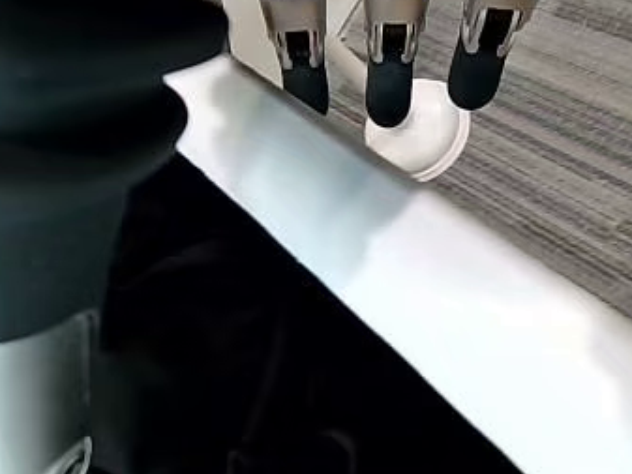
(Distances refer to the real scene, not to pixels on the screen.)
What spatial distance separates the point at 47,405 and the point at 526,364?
5.6cm

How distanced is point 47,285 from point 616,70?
2.148 ft

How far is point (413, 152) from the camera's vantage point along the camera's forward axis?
0.711m

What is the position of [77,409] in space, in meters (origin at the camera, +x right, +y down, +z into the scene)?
(-0.030, 0.022, 0.075)

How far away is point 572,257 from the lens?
0.571 m

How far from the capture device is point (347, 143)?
0.334ft

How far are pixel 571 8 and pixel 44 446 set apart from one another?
2.309 feet

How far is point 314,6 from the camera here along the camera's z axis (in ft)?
0.463

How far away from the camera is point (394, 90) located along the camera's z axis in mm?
173

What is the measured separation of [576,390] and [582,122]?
602 mm

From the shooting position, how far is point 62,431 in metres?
0.073

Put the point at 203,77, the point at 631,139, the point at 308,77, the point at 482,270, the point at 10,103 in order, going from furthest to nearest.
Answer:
the point at 631,139 → the point at 308,77 → the point at 203,77 → the point at 482,270 → the point at 10,103

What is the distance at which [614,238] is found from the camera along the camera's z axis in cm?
55.5

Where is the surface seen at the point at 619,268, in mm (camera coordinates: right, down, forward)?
(284, 30, 545)

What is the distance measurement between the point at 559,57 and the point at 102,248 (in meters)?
0.665

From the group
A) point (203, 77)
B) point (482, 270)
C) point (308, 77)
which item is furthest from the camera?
point (308, 77)

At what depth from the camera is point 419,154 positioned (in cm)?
70.6

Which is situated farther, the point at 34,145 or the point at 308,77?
the point at 308,77

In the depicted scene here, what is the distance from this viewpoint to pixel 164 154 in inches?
2.45

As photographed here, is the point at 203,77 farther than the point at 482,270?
Yes

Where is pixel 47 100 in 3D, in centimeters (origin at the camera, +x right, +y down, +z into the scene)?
(-2.1, -1.1, 4.9)

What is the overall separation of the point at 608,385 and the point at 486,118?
63.6cm

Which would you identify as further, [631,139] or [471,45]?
[631,139]
